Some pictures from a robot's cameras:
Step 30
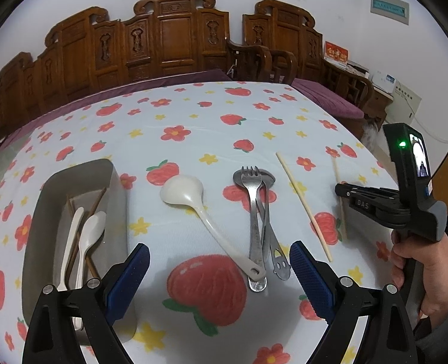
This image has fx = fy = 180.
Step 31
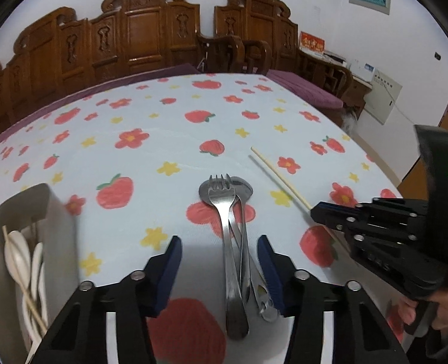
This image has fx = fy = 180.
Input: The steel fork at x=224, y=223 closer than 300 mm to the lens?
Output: yes
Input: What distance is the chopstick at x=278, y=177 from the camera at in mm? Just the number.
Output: 233
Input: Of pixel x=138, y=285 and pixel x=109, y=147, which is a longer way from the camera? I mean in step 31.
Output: pixel x=109, y=147
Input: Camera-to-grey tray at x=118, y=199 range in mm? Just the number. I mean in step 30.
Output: 183
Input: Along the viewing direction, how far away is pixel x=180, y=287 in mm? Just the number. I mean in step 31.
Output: 132
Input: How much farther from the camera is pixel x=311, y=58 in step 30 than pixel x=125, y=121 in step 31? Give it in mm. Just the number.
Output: 825
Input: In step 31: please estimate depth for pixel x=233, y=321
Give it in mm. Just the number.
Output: 114
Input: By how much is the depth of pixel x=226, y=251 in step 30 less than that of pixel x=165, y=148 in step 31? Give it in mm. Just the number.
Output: 62
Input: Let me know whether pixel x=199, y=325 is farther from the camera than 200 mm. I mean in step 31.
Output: no
